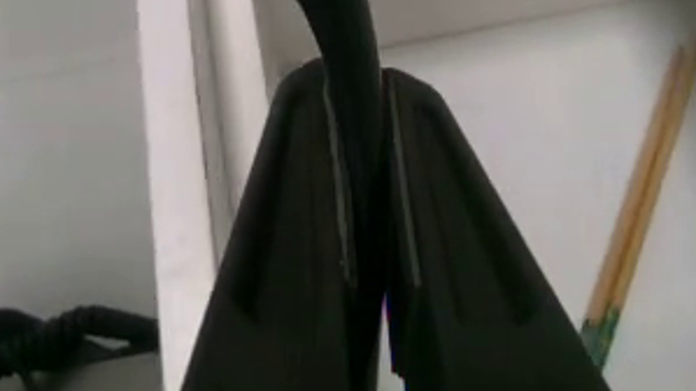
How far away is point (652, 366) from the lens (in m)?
0.350

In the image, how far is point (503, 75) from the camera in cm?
41.1

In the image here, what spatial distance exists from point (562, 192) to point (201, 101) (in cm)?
20.8

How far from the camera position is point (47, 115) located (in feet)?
2.914

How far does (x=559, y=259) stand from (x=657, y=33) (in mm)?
150

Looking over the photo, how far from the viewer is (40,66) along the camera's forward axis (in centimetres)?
91.5

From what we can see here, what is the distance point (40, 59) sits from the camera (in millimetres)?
917

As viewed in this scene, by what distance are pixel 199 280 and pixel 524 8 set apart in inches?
10.64

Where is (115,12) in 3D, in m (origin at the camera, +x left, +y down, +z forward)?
(0.299, -0.234, 0.929)

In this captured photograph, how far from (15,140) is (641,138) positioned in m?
0.736

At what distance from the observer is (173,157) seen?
0.750 ft

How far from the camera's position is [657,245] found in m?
0.375

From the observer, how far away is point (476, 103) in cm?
40.5

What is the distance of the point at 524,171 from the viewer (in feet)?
1.263

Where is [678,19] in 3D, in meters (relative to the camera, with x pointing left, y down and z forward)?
(-0.184, -0.099, 0.424)

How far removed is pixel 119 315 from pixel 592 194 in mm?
369

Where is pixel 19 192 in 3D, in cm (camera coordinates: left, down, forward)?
(38.2, -0.4, 85.5)
